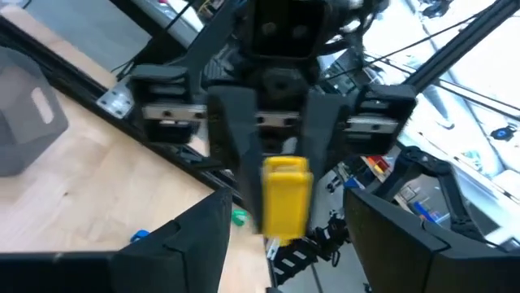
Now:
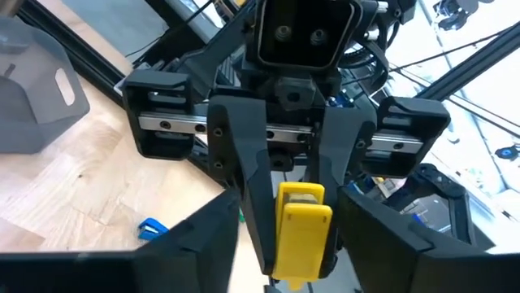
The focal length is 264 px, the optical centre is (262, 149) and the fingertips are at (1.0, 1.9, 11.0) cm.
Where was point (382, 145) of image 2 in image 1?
[361, 127]
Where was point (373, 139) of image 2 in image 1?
[352, 122]
